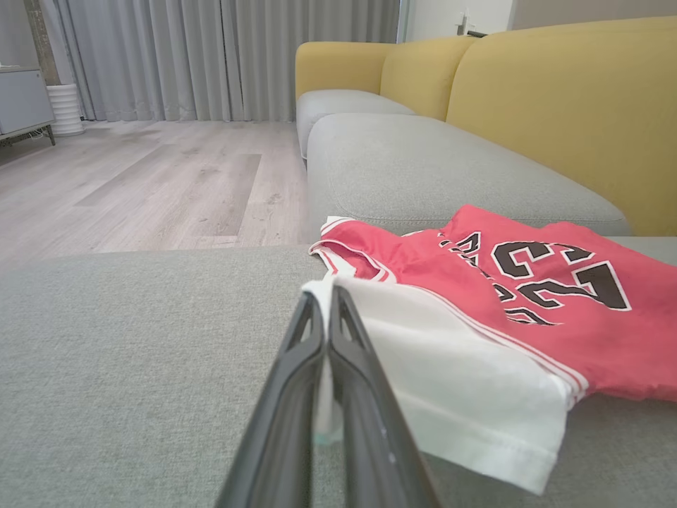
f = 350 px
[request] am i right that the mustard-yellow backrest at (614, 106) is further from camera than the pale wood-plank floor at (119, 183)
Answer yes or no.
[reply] No
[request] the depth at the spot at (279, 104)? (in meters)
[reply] 3.325 meters, roughly.
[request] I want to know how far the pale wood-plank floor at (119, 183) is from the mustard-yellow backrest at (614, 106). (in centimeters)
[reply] It's about 188.7 centimeters.
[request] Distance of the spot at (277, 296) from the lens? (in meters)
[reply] It's roughly 0.282 meters from the lens.
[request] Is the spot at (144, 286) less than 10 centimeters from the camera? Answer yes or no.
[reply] No
